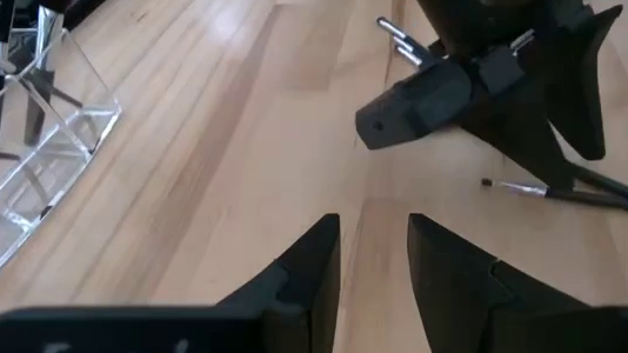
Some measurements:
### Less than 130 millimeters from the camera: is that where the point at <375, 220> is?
no

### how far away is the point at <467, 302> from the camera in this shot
65 millimeters

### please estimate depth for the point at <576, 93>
191 millimeters

